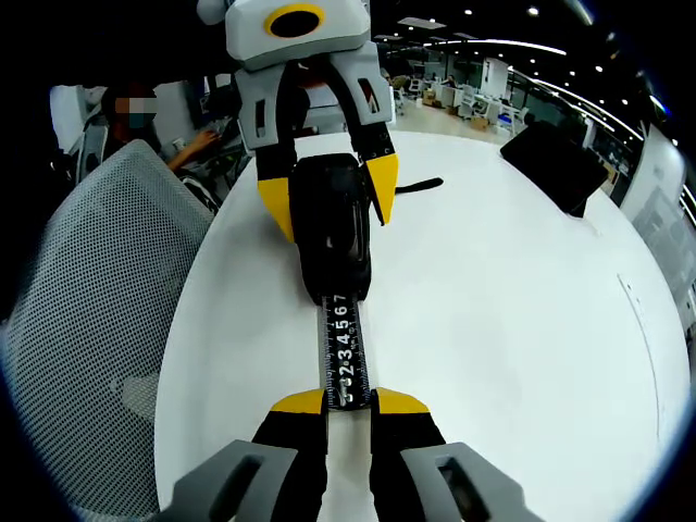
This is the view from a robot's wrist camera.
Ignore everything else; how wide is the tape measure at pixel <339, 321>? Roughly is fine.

0.02 m

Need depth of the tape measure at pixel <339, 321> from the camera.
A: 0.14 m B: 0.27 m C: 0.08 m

A: 0.14 m

